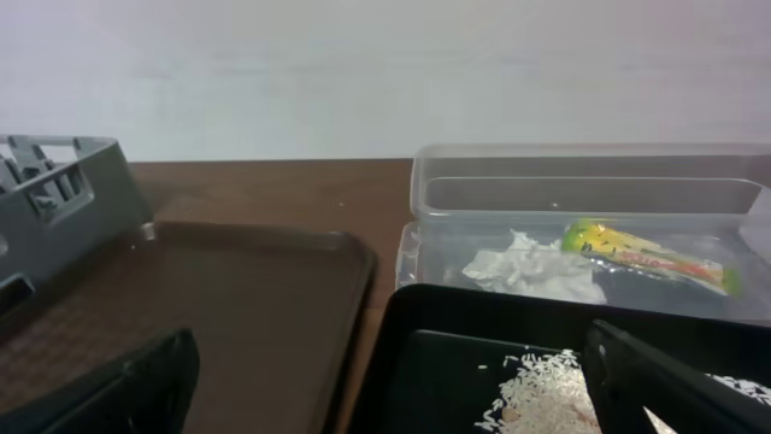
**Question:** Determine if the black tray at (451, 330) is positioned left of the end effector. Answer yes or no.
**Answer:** No.

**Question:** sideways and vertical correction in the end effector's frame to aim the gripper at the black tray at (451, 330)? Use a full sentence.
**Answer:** The in-plane displacement from the gripper axis to the black tray at (451, 330) amounts to 5.3 cm right and 13.8 cm down.

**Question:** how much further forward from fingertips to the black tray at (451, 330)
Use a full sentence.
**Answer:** The along-axis distance from the fingertips to the black tray at (451, 330) works out to 17.0 cm.

